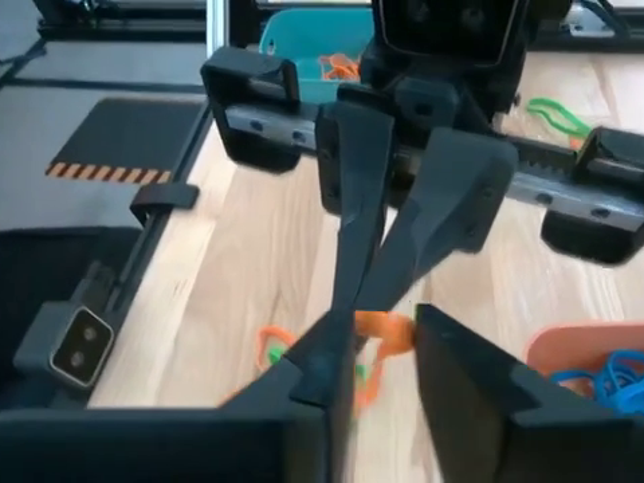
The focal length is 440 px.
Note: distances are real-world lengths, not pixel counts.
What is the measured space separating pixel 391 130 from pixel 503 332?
0.699ft

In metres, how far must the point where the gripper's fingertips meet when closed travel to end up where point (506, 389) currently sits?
0.05

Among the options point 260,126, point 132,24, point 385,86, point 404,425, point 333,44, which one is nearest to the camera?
point 385,86

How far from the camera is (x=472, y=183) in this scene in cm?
14.1

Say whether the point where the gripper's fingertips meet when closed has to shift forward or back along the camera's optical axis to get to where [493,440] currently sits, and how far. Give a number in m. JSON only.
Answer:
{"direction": "back", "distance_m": 0.046}

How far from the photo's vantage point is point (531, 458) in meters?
0.05

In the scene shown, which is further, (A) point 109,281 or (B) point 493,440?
(A) point 109,281

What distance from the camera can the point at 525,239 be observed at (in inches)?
13.75

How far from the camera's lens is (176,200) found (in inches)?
15.64

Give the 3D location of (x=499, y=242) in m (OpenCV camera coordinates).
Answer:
(0.147, 0.001, 0.351)

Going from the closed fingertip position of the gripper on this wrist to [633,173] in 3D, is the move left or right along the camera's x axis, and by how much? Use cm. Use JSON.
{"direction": "right", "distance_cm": 8.5}

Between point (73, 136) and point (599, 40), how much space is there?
1868 millimetres

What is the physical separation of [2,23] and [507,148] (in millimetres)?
3100

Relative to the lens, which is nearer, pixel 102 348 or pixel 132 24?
pixel 102 348

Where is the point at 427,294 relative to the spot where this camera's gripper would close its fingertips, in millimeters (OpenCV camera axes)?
(64, 21, 220)

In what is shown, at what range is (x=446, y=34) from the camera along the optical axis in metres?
0.15

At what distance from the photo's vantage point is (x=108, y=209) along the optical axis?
5.017 ft

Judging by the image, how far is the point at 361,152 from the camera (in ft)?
0.50

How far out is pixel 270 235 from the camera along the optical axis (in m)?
0.38

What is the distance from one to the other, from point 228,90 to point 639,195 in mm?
162

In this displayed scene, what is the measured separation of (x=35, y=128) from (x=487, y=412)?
221.0 cm

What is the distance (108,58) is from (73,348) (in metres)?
2.25

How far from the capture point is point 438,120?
0.16m

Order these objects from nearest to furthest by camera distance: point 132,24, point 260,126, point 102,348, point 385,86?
point 385,86
point 260,126
point 102,348
point 132,24

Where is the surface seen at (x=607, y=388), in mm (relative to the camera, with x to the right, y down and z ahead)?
(171, 88, 249)

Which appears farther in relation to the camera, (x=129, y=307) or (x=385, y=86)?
(x=129, y=307)

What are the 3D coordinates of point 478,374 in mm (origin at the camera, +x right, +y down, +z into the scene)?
(25, 21, 68)
